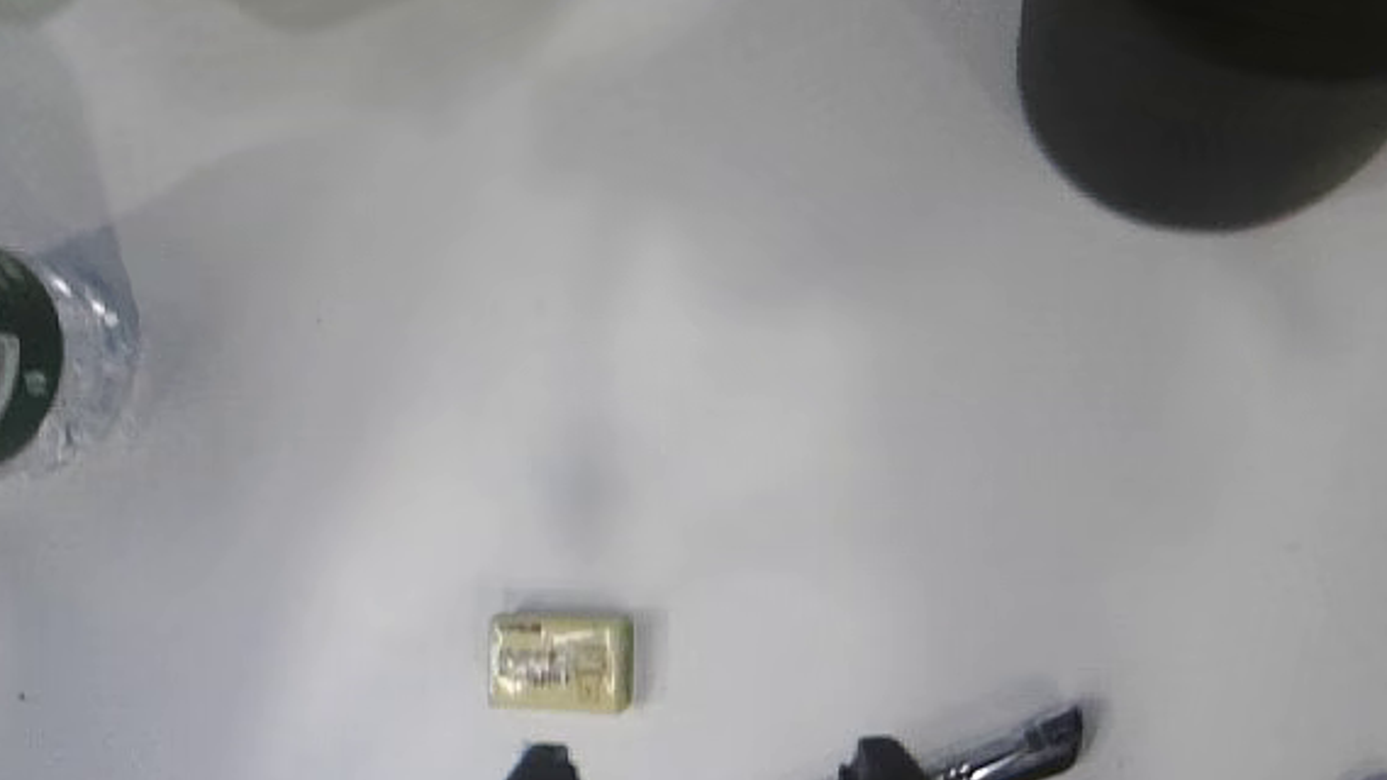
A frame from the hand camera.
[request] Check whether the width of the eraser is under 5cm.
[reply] yes
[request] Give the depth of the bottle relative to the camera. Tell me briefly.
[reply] The depth is 25.9cm.
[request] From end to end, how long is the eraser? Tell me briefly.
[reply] That's around 3.7cm.
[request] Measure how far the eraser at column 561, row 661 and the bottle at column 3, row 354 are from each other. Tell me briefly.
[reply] Best guess: 13.8cm.
